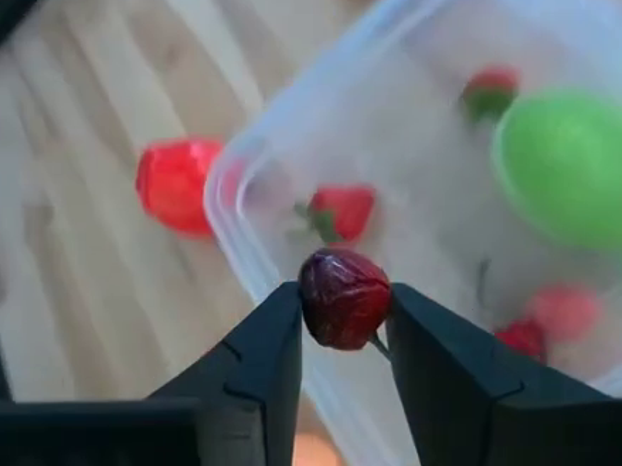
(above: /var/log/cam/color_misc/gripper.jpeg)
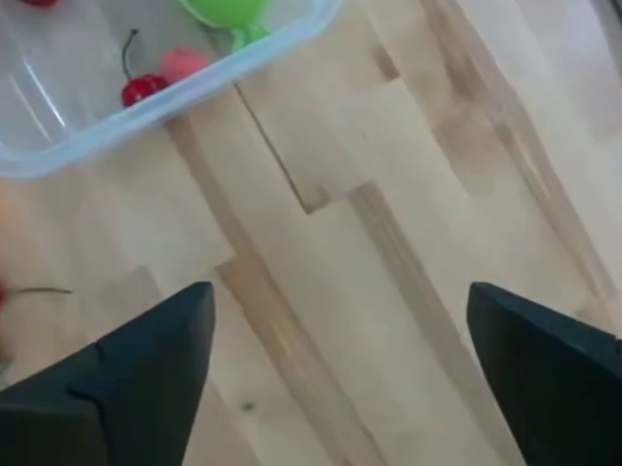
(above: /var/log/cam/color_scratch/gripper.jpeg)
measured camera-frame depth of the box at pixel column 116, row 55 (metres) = 0.24
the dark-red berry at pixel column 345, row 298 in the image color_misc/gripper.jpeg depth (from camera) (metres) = 0.10
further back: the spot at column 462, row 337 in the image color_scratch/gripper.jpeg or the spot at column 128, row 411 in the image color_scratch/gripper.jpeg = spot at column 462, row 337 in the image color_scratch/gripper.jpeg
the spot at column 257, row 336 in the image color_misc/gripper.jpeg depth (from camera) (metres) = 0.08
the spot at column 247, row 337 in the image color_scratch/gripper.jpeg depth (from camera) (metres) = 0.25
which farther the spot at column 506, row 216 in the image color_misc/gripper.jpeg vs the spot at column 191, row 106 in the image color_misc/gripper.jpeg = spot at column 191, row 106 in the image color_misc/gripper.jpeg
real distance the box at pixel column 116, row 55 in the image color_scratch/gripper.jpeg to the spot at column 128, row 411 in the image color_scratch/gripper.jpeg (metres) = 0.23
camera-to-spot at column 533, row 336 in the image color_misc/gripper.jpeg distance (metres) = 0.19
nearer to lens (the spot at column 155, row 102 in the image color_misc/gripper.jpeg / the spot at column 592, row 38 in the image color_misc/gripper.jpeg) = spot at column 592, row 38 in the image color_misc/gripper.jpeg
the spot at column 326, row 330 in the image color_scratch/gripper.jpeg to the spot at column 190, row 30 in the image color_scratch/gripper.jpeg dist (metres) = 0.18
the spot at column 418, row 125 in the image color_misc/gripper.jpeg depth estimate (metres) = 0.24
